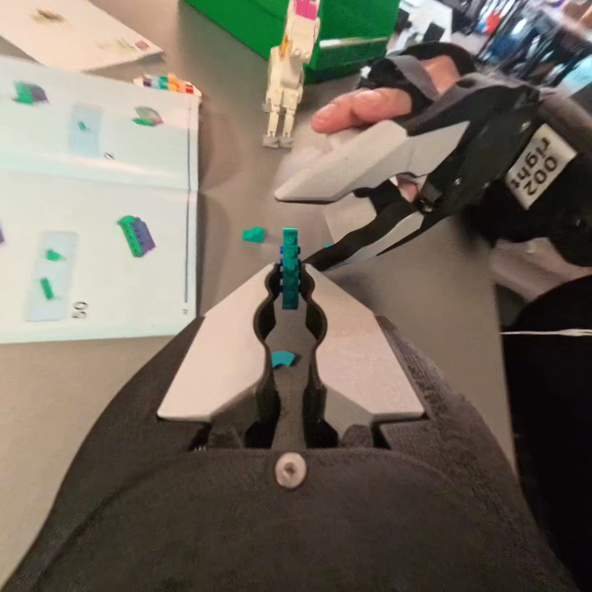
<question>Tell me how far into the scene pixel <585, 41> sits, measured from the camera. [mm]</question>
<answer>2623 mm</answer>
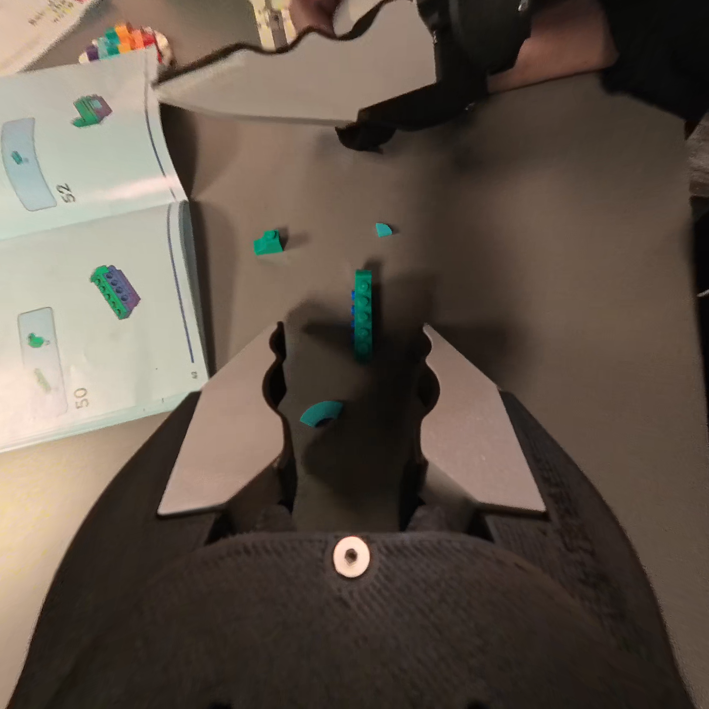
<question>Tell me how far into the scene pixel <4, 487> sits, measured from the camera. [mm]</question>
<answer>138 mm</answer>
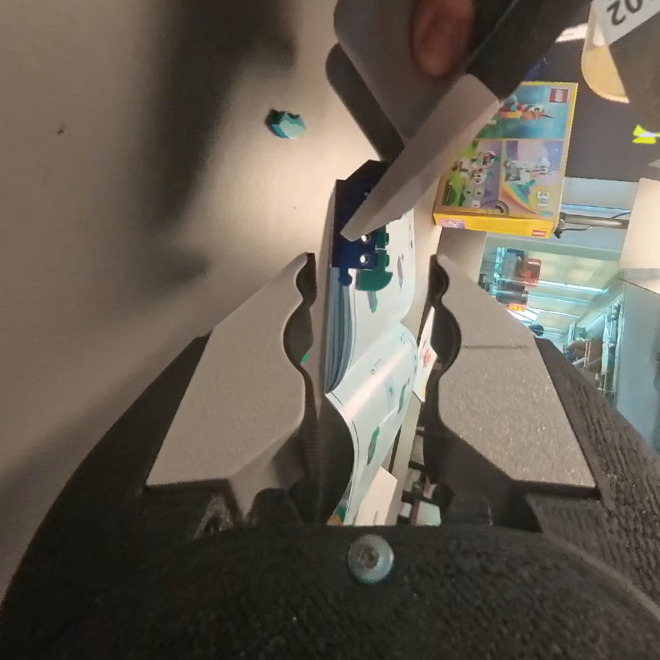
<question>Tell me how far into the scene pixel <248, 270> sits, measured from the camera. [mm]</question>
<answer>153 mm</answer>
